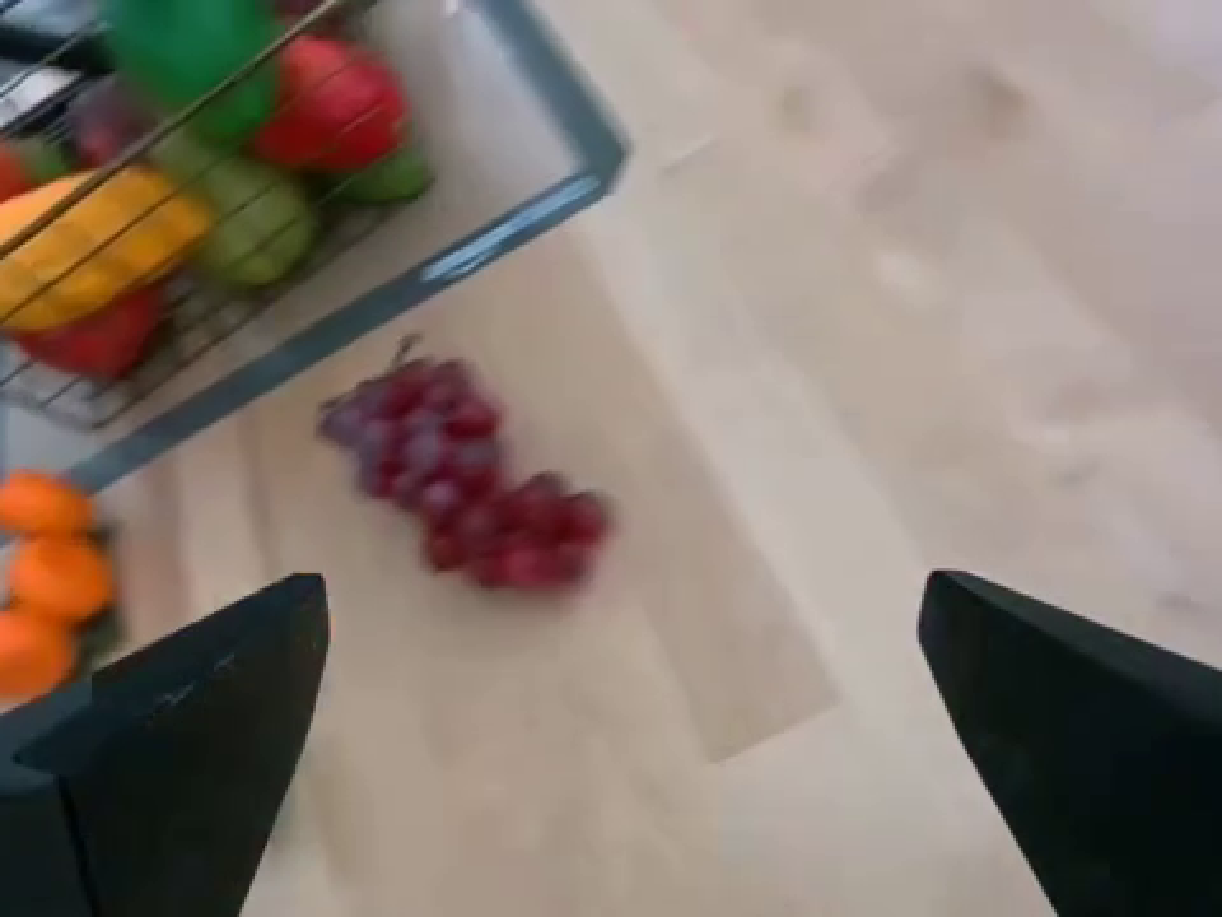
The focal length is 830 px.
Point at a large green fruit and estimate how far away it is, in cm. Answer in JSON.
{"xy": [260, 240], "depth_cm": 40.8}
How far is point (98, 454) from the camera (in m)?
0.445
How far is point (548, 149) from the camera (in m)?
0.424
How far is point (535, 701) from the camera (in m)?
0.295
